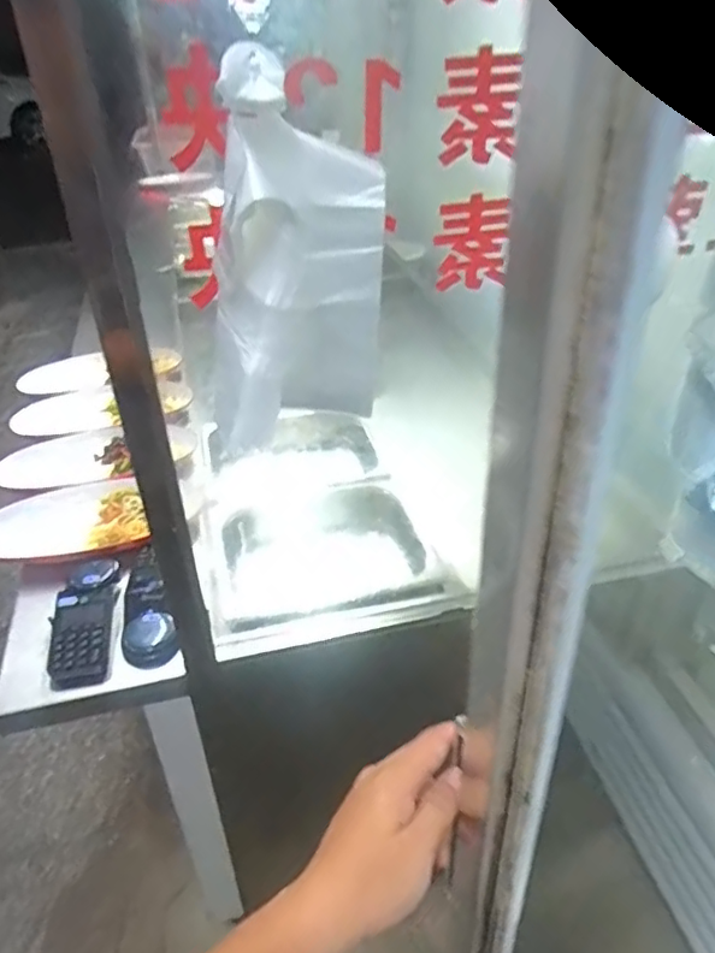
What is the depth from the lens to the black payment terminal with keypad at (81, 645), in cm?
86.9
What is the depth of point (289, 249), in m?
0.519
